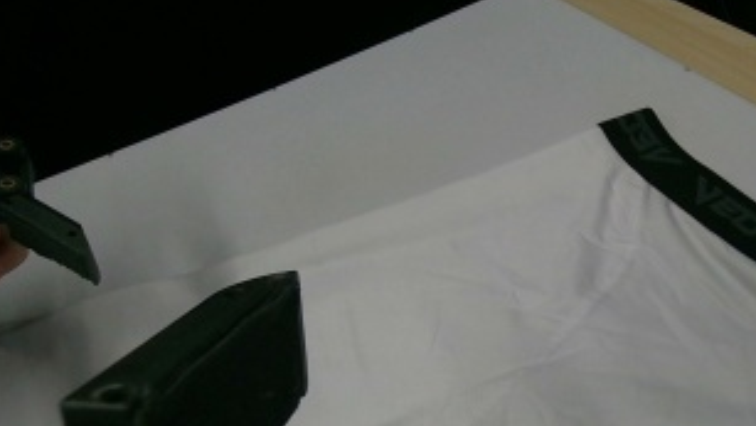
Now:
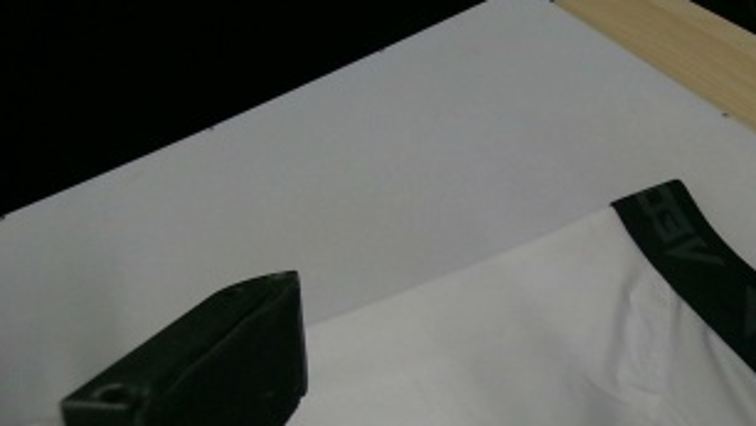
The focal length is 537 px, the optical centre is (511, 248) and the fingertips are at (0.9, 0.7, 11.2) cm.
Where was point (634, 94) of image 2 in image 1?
[615, 55]
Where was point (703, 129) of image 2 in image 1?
[669, 78]
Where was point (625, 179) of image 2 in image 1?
[608, 111]
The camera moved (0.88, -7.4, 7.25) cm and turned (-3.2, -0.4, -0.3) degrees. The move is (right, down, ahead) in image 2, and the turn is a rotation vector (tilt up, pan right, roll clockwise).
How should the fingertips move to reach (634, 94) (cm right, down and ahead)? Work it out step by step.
Match in image 1: (615, 55)
Lens distortion: small
Corrected for the turn = (615, 55) rotated by (3.2, 0.4, 0.3) degrees = (622, 21)
Shift in y = 21 − 94 = -73 px
Pixels from centre = 21 − 248 = -227 px
Depth = (focal length × move down − pixels from centre × move ahead) / shift = (537 × (-7.4) − (-227) × 7.25) / (-73) = (-3973.8 − (-1645.75)) / (-73) = -2328.05 / (-73) = 31.9 cm
Right of the camera = (x − centre x) × depth / focal length = (634 − 511) × 31.9 / 537 = 7.3 cm
Down from the camera = (y − centre y) × depth / focal length = (94 − 248) × 31.9 / 537 = -9.1 cm
Offset = (right, down, depth) − fingertips = (7.3, -9.1, 31.9) − (0.9, 0.7, 11.2) = (6.4, -9.8, 20.7) cm
Is that point where the fingertips would close? no
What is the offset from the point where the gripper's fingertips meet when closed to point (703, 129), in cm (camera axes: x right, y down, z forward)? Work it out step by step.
Match in image 1: (669, 78)
Lens distortion: small
Corrected for the turn = (669, 78) rotated by (3.2, 0.4, 0.3) degrees = (677, 45)
Shift in y = 45 − 129 = -84 px
Pixels from centre = 45 − 248 = -203 px
Depth = (focal length × move down − pixels from centre × move ahead) / shift = (537 × (-7.4) − (-203) × 7.25) / (-84) = (-3973.8 − (-1471.75)) / (-84) = -2502.05 / (-84) = 29.8 cm
Right of the camera = (x − centre x) × depth / focal length = (703 − 511) × 29.8 / 537 = 10.7 cm
Down from the camera = (y − centre y) × depth / focal length = (129 − 248) × 29.8 / 537 = -6.6 cm
Offset = (right, down, depth) − fingertips = (10.7, -6.6, 29.8) − (0.9, 0.7, 11.2) = (9.8, -7.3, 18.6) cm
Is that point where the fingertips would close? no
